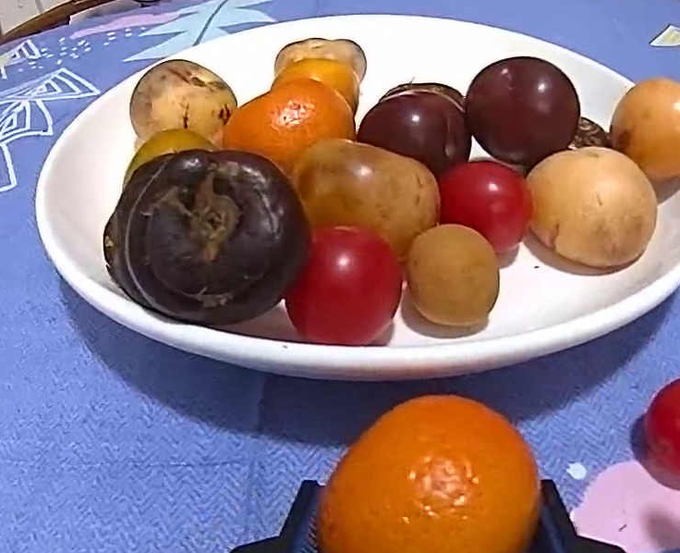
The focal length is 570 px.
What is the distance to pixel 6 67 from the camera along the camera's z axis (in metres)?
0.397

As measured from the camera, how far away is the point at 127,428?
14.7 centimetres

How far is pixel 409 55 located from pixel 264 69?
0.077 meters

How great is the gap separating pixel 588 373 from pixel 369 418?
0.220 feet

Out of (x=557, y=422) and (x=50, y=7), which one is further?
(x=50, y=7)

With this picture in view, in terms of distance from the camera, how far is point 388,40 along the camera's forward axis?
0.295 m

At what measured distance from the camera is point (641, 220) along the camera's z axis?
6.22 inches

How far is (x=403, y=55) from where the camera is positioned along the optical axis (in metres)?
0.292

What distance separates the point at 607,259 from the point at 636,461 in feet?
0.209

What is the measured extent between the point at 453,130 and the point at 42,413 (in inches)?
6.30

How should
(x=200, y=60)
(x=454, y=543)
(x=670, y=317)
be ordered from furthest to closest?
(x=200, y=60) > (x=670, y=317) > (x=454, y=543)

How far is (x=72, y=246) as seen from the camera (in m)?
0.158

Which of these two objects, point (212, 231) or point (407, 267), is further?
point (407, 267)

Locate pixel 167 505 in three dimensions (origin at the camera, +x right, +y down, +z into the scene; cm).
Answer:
(-4.5, 5.5, 13.0)

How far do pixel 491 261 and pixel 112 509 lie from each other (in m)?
0.120

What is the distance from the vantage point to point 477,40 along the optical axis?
0.286 metres

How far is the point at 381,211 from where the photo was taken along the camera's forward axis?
0.151m

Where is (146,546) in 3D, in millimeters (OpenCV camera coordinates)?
(-49, 63, 121)

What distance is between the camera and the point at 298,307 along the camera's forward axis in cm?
13.6

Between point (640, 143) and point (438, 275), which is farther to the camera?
point (640, 143)

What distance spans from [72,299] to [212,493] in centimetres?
9.7

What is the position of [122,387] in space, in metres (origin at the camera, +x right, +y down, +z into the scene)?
(-0.065, 0.031, 0.158)

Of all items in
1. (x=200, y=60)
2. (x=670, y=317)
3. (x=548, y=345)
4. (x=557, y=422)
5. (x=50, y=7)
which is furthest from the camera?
(x=50, y=7)
